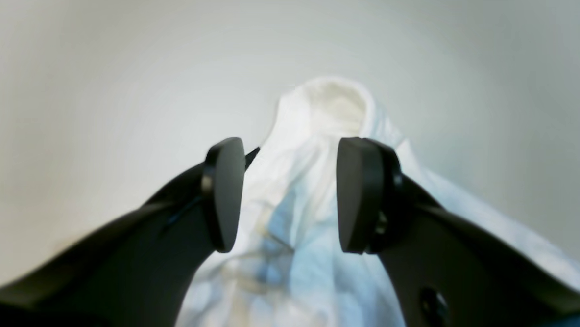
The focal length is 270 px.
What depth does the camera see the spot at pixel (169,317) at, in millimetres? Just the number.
73

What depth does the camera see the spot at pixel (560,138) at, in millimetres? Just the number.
235

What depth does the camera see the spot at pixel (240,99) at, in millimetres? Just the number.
208

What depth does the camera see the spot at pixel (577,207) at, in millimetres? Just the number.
215

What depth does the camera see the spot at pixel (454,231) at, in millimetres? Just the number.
58

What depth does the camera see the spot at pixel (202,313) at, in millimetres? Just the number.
160

